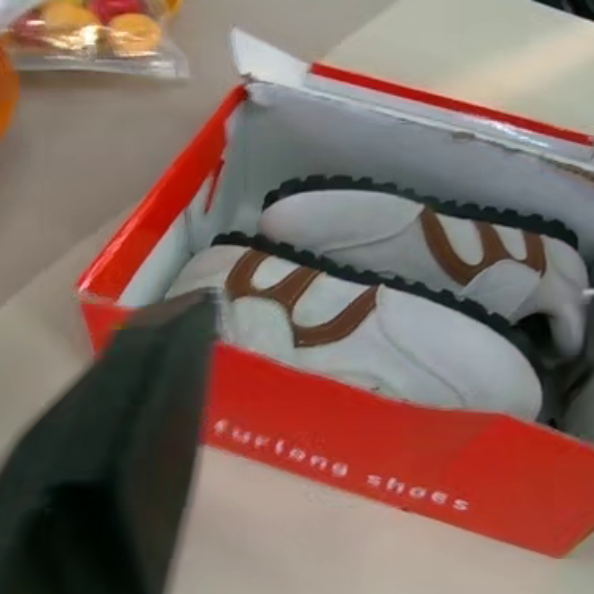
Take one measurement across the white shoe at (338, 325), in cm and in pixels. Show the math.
Actual span: about 15.2 cm
Edges: (180, 275), (542, 390)
Apparent span = sqrt((542 - 180)^2 + (390 - 275)^2) = 380 px
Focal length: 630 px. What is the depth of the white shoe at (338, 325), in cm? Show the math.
Distance from the camera = focal length * actual span / apparent span = 630 * 15.2 / 380 = 25.2 cm
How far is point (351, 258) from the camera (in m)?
0.272
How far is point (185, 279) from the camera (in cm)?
26.5
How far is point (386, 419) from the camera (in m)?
0.209
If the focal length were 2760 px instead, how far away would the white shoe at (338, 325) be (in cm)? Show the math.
Distance from the camera = focal length * actual span / apparent span = 2760 * 15.2 / 380 = 110.4 cm
